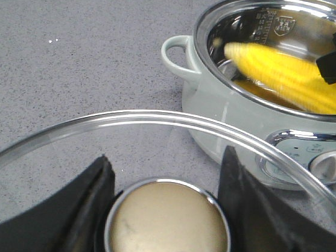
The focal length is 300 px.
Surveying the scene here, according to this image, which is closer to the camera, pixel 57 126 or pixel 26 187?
pixel 57 126

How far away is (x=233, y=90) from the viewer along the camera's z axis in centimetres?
27.1

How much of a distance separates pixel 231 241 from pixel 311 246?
0.033m

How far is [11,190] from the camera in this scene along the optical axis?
0.343 metres

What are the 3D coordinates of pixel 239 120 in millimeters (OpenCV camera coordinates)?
(69, -6, 283)

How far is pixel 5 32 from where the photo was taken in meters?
0.557

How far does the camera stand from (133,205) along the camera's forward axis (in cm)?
10.0

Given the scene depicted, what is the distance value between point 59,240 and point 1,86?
0.458 metres

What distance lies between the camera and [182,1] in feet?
2.181

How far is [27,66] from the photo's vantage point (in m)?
0.494

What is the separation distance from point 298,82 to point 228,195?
0.272 metres

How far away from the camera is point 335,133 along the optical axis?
0.258 m

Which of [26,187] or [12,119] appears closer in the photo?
[26,187]

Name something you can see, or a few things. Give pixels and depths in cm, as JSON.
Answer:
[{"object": "brushed-metal knob", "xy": [168, 227], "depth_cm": 9.4}, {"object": "lid", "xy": [160, 163], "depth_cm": 37.2}]

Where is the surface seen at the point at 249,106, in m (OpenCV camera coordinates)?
(0.074, -0.018, 0.267)

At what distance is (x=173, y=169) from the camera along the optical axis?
0.366m

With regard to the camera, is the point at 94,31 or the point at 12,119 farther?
the point at 94,31

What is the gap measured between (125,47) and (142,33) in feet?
0.178
